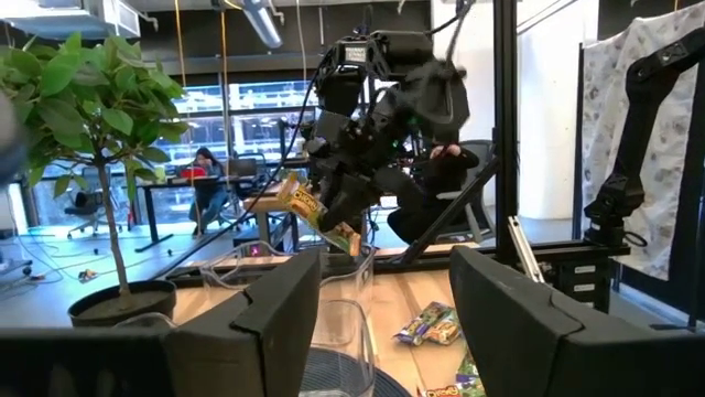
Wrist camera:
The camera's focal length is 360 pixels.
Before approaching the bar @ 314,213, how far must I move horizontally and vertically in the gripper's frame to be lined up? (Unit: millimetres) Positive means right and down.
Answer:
(-62, 111)
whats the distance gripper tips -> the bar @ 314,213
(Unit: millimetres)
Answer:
344
